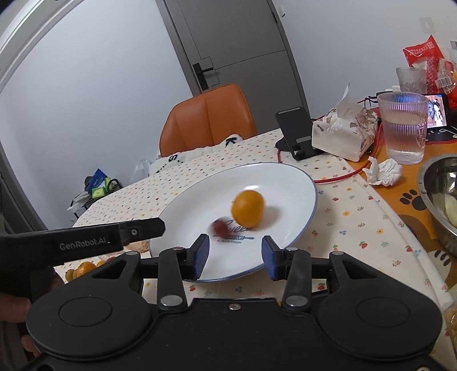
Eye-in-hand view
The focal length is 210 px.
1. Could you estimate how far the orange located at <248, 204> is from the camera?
The depth is 0.231m.
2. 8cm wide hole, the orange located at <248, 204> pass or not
Yes.
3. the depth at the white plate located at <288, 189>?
Approximately 0.263m.
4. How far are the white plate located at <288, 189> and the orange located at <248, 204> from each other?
About 0.063m apart.
